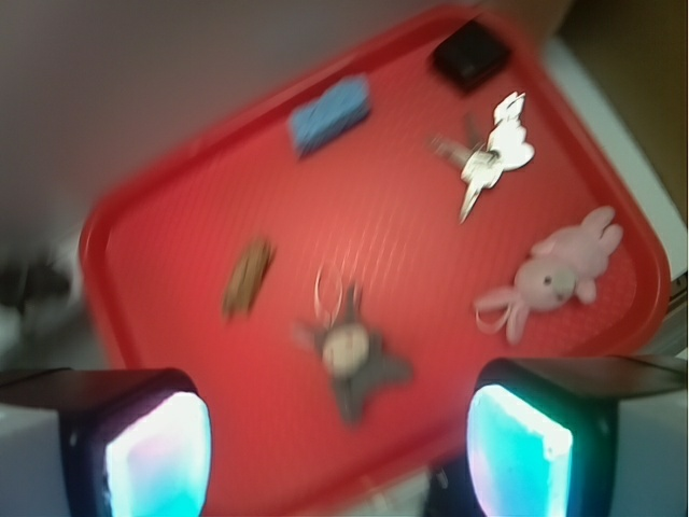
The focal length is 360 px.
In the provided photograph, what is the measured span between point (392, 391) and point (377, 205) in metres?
0.144

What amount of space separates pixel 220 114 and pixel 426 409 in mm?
293

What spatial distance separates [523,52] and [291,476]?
380 millimetres

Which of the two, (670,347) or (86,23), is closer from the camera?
(86,23)

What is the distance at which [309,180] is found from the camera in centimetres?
29.5

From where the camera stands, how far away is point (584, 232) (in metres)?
0.232

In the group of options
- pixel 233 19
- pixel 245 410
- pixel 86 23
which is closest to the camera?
pixel 86 23

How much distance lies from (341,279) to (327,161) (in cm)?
9.9

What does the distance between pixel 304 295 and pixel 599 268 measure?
0.210 m

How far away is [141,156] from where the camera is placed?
30.8 cm

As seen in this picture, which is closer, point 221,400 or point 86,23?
point 86,23

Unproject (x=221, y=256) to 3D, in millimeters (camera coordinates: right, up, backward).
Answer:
(-89, 6, -298)

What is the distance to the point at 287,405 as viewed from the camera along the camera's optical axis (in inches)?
10.73

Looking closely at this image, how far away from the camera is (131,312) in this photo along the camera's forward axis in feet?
0.994

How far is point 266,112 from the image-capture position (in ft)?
0.981

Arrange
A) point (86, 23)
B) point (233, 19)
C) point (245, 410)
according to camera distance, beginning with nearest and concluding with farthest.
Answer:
1. point (86, 23)
2. point (233, 19)
3. point (245, 410)

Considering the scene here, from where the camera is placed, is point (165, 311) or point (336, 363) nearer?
point (336, 363)

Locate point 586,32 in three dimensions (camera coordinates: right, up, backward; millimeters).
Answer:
(206, 184, -255)

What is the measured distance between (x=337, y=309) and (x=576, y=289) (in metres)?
0.167

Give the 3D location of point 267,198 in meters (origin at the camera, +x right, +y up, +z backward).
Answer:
(-0.050, 0.055, -0.298)

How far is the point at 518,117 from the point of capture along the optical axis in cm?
27.7

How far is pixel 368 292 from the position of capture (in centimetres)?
27.5

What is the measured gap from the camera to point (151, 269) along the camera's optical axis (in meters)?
0.306
